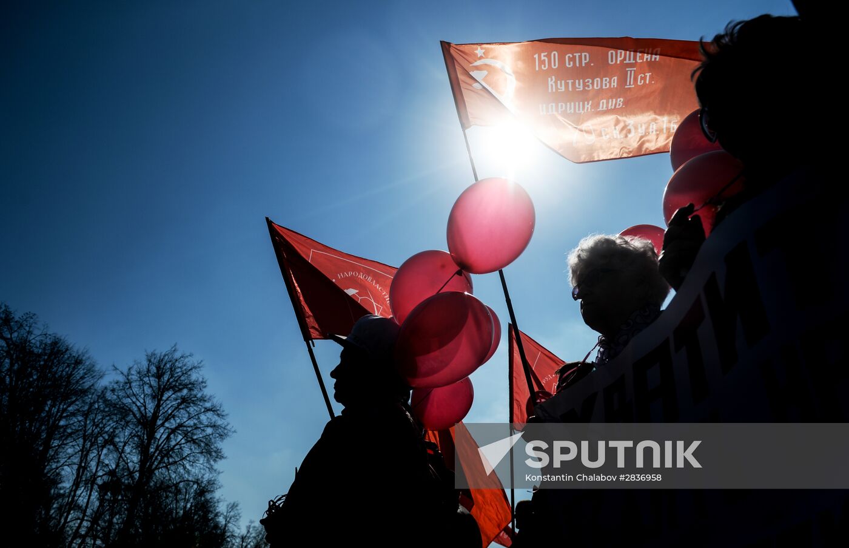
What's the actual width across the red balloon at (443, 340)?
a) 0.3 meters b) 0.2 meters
a
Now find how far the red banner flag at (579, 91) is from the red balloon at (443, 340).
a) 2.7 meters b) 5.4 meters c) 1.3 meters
c
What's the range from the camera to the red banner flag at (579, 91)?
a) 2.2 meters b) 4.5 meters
a
